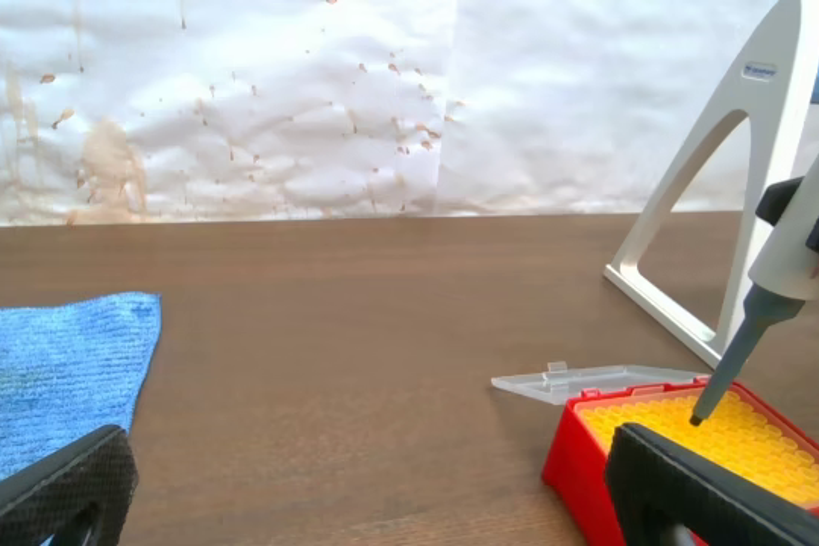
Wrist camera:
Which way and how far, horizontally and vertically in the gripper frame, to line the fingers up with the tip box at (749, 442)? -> 8.0 in to the right, 4.9 in down
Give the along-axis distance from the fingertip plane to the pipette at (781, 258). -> 5.3 in
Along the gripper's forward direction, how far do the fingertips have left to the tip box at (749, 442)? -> 5.5 in
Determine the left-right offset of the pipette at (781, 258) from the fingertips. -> 6.9 in to the right
